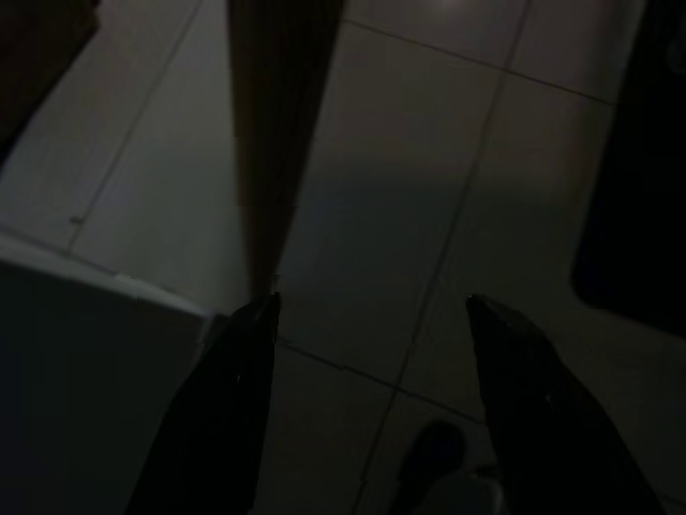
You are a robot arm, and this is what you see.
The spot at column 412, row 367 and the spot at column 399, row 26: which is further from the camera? the spot at column 399, row 26
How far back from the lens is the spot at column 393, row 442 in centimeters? 67.3 centimetres
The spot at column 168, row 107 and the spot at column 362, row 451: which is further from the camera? the spot at column 168, row 107
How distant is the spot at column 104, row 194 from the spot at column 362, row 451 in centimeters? 65.2 centimetres
